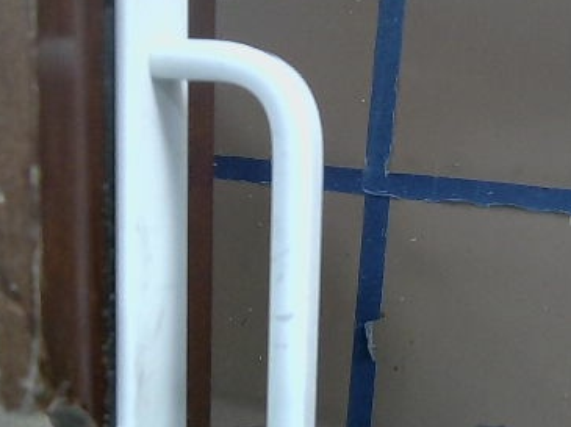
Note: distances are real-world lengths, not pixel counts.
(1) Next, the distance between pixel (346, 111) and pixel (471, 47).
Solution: 2.0 inches
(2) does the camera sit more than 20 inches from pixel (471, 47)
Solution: no
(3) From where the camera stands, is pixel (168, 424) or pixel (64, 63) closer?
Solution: Pixel (64, 63), I think.
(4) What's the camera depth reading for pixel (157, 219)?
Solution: About 5.1 inches from the camera.
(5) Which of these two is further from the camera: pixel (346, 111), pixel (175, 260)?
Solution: The more distant is pixel (346, 111).
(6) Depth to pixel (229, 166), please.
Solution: 11.5 inches or so.
